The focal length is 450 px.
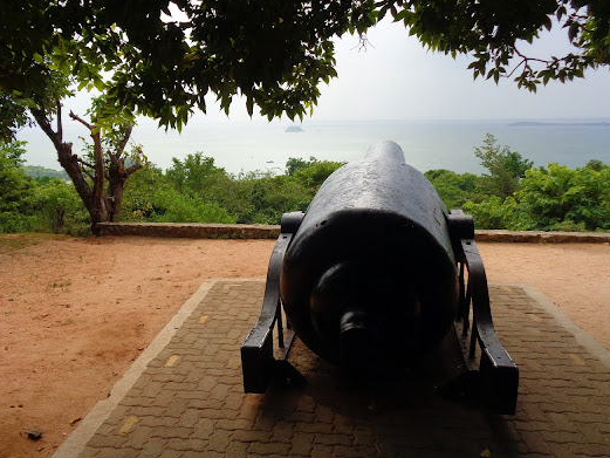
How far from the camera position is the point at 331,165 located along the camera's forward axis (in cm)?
2035

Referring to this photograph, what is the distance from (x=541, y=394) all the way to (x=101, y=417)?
311 centimetres

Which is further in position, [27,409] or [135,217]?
[135,217]

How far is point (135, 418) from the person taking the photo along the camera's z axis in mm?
3070

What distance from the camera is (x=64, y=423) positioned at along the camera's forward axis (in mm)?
3190

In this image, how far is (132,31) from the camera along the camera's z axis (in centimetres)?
217

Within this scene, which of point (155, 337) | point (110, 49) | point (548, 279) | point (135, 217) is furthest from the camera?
point (135, 217)

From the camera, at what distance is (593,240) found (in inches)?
327

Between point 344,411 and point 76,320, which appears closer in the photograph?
point 344,411

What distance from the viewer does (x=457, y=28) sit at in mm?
3017

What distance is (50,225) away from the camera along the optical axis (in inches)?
480

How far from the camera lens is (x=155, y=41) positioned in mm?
2327

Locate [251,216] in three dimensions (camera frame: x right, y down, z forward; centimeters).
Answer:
(-181, -44, 1503)

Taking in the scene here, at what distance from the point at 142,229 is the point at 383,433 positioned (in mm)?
7530

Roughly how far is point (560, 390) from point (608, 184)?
958 cm

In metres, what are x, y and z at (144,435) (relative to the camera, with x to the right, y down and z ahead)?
(-1.03, 1.32, 2.91)

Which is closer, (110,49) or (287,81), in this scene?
(110,49)

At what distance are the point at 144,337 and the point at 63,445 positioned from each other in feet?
5.64

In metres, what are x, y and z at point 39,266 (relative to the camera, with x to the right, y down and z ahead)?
(-4.23, 0.59, 7.03)

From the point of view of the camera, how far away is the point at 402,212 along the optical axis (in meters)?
2.75

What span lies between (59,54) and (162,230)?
636 cm

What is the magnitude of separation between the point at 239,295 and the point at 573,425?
3.47 metres

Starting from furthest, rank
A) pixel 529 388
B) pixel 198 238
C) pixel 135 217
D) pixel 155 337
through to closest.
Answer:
pixel 135 217, pixel 198 238, pixel 155 337, pixel 529 388
